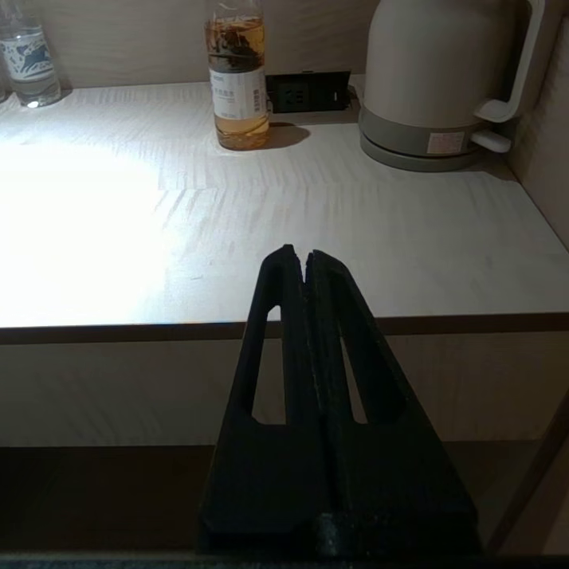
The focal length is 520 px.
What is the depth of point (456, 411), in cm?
46.9
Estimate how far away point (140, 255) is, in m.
0.460
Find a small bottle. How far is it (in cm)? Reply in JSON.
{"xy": [18, 37], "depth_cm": 68.4}
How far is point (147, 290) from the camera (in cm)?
42.5
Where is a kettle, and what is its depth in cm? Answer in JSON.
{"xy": [440, 41], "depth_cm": 46.4}
